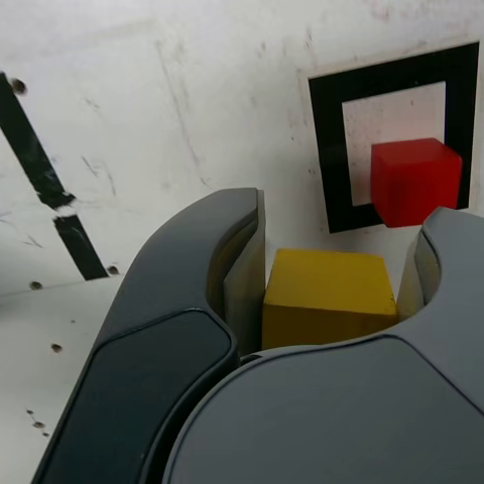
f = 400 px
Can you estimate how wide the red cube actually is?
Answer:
5.1 cm.
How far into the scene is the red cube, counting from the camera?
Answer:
22.4 cm.
